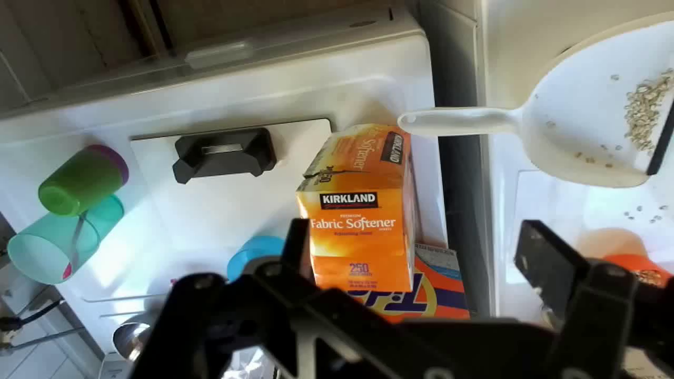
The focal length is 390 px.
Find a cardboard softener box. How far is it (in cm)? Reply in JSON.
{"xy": [358, 212], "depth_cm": 37.4}
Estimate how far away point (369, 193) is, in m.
0.365
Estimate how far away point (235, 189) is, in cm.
59.2
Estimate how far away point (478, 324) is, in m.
0.096
